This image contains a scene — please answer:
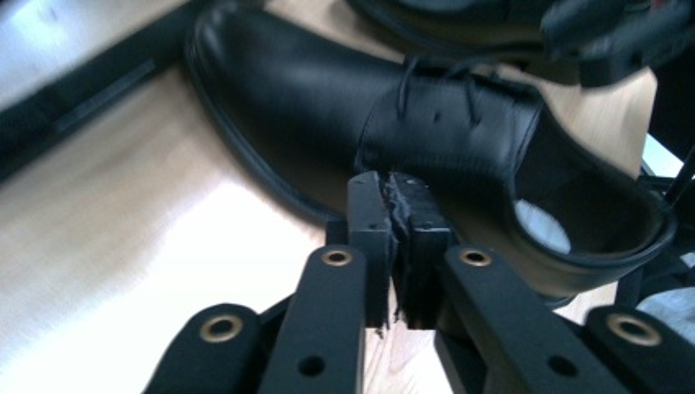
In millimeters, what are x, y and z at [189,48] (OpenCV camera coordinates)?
(-98, -92, 219)

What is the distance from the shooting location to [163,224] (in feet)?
0.639

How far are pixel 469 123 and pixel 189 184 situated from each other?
158 millimetres

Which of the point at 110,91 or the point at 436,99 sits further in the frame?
the point at 110,91

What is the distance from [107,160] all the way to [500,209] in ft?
0.689

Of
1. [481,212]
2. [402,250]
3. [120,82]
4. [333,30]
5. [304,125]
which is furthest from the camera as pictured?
[333,30]

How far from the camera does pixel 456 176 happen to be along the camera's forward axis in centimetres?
16.4

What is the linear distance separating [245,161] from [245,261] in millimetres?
60

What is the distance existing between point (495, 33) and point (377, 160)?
18.5 cm

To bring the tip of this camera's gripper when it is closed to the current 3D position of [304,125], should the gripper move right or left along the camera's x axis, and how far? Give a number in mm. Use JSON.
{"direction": "left", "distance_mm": 33}

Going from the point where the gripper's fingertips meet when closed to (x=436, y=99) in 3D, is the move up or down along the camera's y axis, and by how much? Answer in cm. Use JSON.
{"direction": "up", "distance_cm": 4.8}

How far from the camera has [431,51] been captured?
0.985 feet

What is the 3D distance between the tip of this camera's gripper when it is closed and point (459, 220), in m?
0.077

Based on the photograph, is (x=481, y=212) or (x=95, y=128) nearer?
(x=481, y=212)

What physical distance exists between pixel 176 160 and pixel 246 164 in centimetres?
4.1

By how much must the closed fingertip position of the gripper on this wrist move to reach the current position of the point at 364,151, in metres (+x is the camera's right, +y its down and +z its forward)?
(-0.001, -0.025, 0.066)

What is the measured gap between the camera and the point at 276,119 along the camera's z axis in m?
0.194

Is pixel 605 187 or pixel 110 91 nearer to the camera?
pixel 605 187

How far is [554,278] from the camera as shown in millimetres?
168

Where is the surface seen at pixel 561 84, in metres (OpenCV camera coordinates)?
(0.222, -0.117, 0.367)

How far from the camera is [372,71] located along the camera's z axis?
0.181m

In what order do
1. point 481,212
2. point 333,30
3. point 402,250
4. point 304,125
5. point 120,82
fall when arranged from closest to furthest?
point 402,250
point 481,212
point 304,125
point 120,82
point 333,30

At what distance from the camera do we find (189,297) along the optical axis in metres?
0.184

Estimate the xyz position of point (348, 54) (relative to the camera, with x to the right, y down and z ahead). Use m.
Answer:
(0.000, -0.076, 0.190)

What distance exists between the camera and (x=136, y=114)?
216mm

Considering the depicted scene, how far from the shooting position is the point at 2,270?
0.542 feet

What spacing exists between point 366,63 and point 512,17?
161 mm
